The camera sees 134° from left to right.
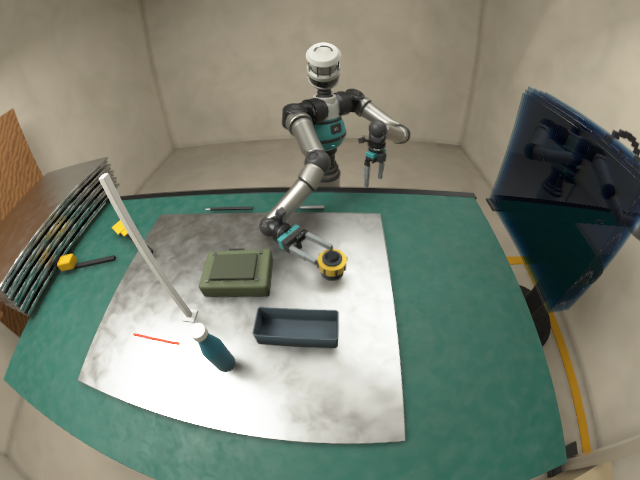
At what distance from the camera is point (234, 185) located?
99.77 inches

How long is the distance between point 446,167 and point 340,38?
1810 mm

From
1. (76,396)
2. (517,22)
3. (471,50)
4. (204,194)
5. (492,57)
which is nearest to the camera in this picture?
(76,396)

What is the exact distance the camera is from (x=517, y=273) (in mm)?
1647

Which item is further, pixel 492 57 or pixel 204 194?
pixel 492 57

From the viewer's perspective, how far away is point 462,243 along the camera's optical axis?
2.835ft

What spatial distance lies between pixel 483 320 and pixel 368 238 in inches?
17.51

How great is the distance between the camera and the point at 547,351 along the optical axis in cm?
119.4

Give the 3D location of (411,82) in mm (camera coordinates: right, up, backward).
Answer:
(1039, 1789, -2634)

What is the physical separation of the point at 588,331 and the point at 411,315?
5.078 ft

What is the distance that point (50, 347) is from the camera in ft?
1.858

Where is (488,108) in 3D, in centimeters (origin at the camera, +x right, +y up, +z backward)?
(179.7, 140.2, -229.8)

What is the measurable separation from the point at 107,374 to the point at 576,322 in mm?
2397

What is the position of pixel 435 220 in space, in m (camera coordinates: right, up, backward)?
(0.429, 0.072, -0.952)

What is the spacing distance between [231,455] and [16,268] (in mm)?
1055

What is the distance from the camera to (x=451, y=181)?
249.3 centimetres

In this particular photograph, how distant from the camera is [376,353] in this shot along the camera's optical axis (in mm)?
606

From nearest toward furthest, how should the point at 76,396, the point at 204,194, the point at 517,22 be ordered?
the point at 76,396 < the point at 204,194 < the point at 517,22

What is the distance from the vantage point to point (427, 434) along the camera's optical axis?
18.14 inches

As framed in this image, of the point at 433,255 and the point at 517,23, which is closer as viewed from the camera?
the point at 433,255

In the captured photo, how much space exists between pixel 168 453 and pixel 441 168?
120.63 inches

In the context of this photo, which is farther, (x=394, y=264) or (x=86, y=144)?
(x=86, y=144)

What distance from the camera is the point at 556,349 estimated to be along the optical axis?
1.188m
